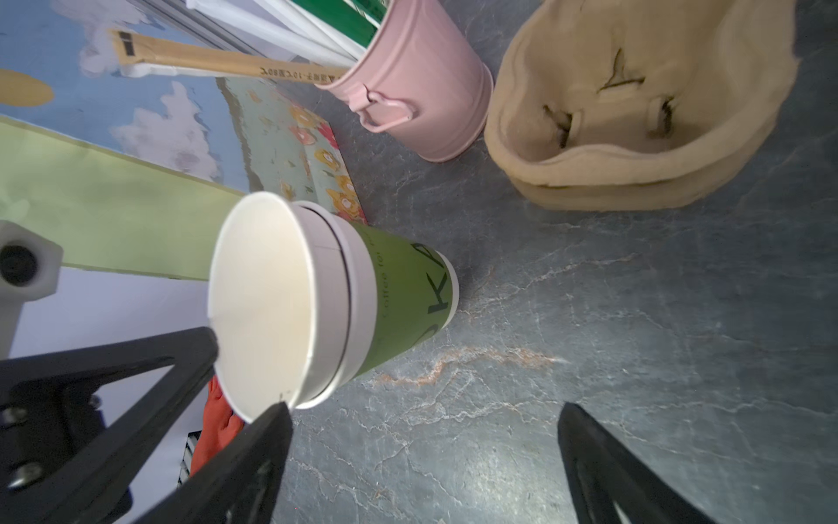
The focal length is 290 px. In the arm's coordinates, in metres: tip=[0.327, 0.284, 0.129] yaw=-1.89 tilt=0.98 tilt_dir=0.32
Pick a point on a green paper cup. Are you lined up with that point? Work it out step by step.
Green paper cup: pixel (315, 317)
Where the gripper would land, going straight down: (549, 378)
Offset right in the picture ≈ -0.028 m
Offset up in the picture ≈ 0.030 m
Picture right, in the arm's axes = (cos(yaw), sin(yaw)) = (cos(-1.89), sin(-1.89)) = (-0.314, -0.949)
Picture up, in the arm's axes = (-sin(yaw), cos(yaw)) = (0.949, -0.314)
Move = offset right × picture right + offset up × picture up = -0.028 × (-0.314, -0.949) + 0.030 × (0.949, -0.314) = (0.037, 0.017) m
New position = tip + move = (0.327, 0.284) + (0.037, 0.017) = (0.364, 0.301) m
Distance to move = √(0.037² + 0.017²) = 0.041 m
Lined up (within 0.02 m)? 0.041 ≥ 0.02, so no
